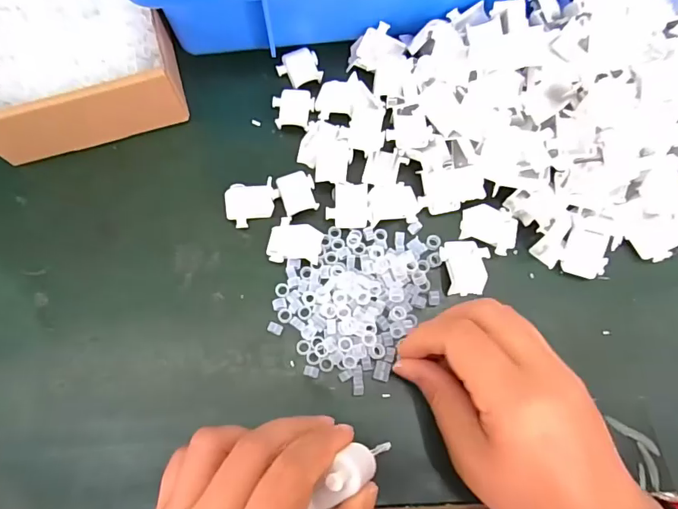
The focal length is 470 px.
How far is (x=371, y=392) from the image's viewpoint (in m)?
0.278

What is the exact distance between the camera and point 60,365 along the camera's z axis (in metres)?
0.277

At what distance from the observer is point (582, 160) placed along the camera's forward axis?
293 mm

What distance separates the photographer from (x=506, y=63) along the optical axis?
0.293 meters

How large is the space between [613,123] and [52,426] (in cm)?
37.2

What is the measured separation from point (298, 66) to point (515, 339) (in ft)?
0.768

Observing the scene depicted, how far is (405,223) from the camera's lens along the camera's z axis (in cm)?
30.5

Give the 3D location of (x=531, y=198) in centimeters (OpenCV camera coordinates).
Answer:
(12.0, -3.5, 30.7)

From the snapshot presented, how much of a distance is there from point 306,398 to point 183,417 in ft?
0.238

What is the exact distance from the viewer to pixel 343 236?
0.305m

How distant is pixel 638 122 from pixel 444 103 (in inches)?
4.31

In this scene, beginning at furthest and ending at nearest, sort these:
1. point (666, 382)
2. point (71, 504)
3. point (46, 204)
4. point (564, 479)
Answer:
point (46, 204) > point (666, 382) > point (71, 504) > point (564, 479)

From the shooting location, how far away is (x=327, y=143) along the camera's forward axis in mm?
318

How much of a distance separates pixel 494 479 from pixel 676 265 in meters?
0.186

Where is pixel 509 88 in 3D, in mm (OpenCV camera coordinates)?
(104, -102, 299)

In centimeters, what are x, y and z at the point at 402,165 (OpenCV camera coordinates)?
(4.1, -5.9, 31.8)

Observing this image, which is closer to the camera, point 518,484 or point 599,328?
point 518,484

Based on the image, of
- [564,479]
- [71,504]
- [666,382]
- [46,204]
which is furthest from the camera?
[46,204]

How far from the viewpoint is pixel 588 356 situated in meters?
0.292

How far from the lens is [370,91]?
1.081 ft

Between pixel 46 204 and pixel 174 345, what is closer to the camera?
pixel 174 345

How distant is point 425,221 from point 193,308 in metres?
0.158
